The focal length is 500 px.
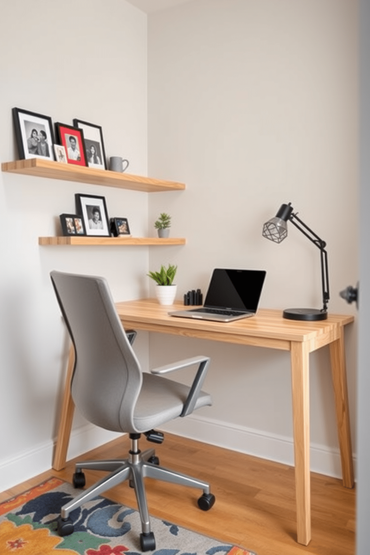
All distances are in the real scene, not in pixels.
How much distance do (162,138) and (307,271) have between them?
4.00 feet

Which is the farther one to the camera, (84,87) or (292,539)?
(84,87)

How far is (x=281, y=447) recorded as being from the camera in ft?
8.60

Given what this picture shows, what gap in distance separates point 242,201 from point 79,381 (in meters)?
1.31

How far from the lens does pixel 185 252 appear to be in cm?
297

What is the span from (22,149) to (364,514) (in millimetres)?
2002

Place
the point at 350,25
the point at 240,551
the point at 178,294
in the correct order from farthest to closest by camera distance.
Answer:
the point at 178,294 > the point at 350,25 > the point at 240,551

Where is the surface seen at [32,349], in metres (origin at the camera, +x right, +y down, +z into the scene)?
(-0.74, 0.35, 2.45)

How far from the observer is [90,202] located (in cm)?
266

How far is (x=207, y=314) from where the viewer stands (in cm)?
242

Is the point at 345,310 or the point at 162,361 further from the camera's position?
the point at 162,361

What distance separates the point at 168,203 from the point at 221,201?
381 millimetres

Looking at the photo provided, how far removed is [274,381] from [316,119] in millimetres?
1349

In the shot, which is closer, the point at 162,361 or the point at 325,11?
the point at 325,11

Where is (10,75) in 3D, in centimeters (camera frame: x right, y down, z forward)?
(-79, -92, 228)

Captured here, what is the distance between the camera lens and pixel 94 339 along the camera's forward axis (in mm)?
1898

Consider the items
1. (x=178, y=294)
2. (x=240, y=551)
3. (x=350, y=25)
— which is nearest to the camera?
(x=240, y=551)

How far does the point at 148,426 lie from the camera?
1.89 m

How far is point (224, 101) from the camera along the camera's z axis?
276cm

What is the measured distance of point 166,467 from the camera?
7.91ft

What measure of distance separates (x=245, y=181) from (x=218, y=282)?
570 millimetres

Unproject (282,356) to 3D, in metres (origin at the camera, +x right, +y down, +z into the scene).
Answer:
(0.51, 0.42, 2.63)

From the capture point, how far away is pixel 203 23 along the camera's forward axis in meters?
2.81
